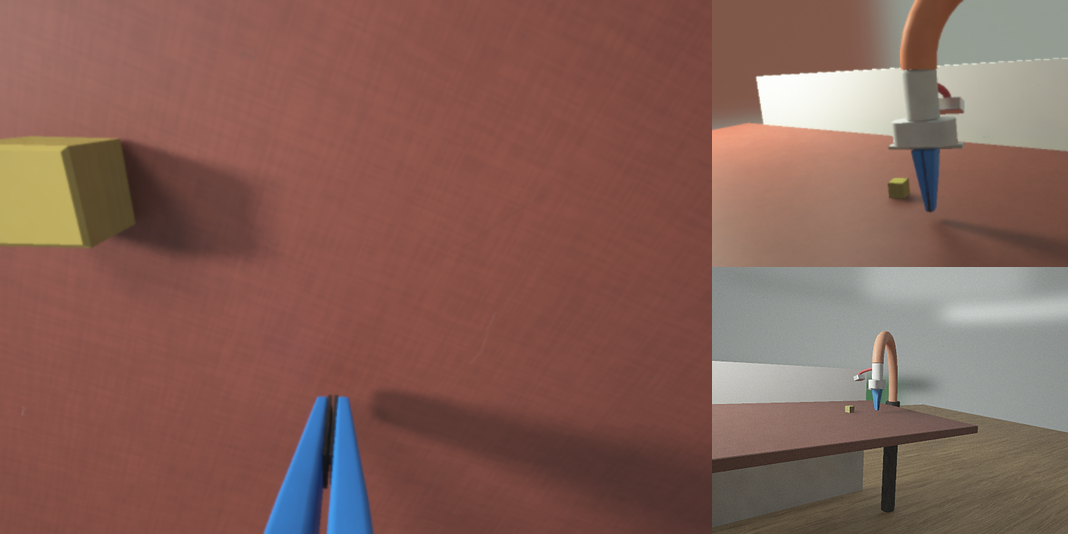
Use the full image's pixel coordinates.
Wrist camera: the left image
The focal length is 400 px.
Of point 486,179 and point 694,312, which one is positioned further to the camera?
point 694,312

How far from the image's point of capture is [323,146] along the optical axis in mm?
142

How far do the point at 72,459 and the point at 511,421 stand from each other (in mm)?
211

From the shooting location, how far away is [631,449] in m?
0.196

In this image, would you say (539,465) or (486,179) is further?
(539,465)

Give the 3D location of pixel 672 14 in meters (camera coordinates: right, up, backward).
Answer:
(0.100, 0.080, -0.128)

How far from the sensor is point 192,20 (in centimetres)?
12.7

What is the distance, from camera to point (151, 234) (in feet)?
0.502

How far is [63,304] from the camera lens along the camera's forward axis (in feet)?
0.538

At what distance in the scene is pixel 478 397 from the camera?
183 mm

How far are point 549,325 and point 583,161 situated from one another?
0.067 metres

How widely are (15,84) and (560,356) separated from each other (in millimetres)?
228

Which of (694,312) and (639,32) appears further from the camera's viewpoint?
(694,312)

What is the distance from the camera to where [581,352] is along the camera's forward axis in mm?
175

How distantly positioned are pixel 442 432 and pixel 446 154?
0.417 ft

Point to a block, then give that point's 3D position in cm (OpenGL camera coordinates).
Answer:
(62, 191), at (-8.5, 2.2, -11.7)

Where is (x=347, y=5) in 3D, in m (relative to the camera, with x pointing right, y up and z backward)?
(-0.003, 0.082, -0.126)

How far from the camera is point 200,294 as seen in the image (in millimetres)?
163
